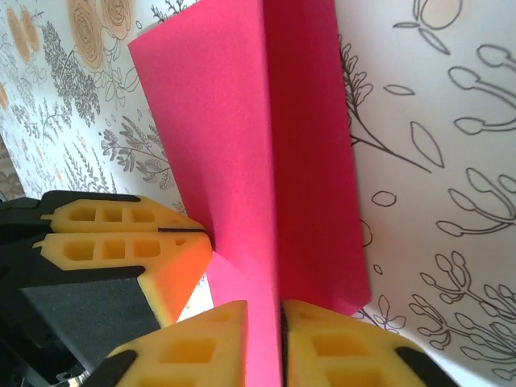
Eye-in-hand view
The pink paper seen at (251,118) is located 5.7 centimeters from the end effector's fingertips.
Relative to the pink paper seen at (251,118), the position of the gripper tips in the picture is lower.
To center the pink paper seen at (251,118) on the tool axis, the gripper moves 0.3 centimeters left and 5.3 centimeters up.
